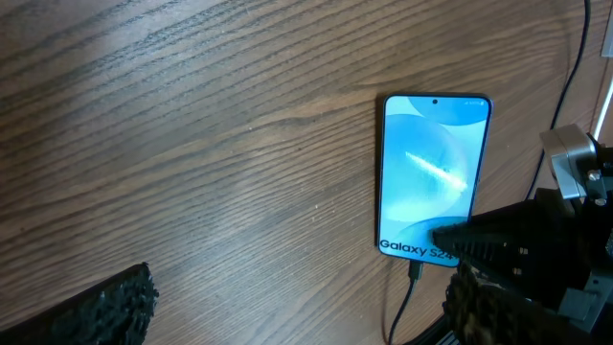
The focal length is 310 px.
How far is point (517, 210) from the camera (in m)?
0.251
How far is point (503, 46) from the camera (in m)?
0.315
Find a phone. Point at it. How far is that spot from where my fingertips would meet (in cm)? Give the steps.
Where the fingertips would meet: at (304, 283), depth ≈ 9.5 cm
Phone: at (435, 124), depth ≈ 23.5 cm
Forward = object depth − fingertip depth = 23.5 − 9.5 = 14.0 cm
Right of the fingertips ≈ 9.8 cm
Down from the fingertips ≈ -7.1 cm
Distance = √(forward² + right² + down²) = √(14.0² + 9.8² + (-7.1)²) = 18.5 cm
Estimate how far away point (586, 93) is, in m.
0.456
